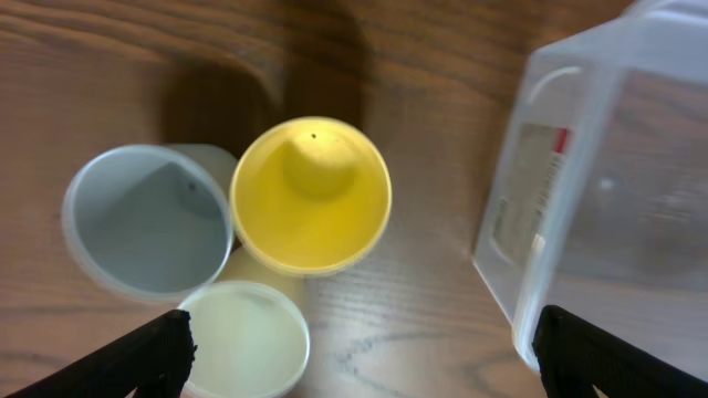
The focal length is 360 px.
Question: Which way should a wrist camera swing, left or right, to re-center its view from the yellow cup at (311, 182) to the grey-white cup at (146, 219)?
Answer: left

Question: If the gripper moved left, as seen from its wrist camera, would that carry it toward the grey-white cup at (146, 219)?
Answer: yes

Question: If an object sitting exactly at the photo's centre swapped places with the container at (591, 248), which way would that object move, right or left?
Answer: right

